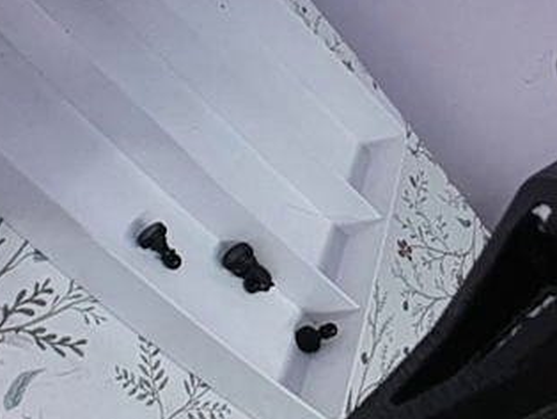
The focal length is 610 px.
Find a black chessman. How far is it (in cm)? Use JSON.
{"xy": [240, 261], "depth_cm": 31.5}
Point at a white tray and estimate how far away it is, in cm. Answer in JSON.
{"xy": [101, 77], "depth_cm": 28.1}
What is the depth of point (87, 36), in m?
0.316
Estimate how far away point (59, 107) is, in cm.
28.2
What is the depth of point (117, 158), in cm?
29.7
